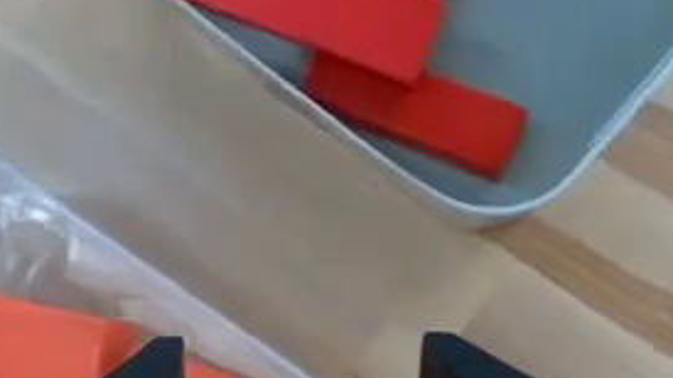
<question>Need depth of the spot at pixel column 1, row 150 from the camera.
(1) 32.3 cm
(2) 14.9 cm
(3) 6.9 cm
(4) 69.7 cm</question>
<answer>1</answer>
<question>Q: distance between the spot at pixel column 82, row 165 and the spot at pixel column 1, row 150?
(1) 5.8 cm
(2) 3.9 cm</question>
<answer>2</answer>
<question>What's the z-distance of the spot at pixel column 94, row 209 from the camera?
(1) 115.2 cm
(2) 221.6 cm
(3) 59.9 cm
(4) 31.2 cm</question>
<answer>4</answer>
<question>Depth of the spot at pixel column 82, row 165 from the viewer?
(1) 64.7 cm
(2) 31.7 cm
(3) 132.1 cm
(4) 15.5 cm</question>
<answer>2</answer>
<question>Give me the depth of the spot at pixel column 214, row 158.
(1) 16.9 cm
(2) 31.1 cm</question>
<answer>2</answer>
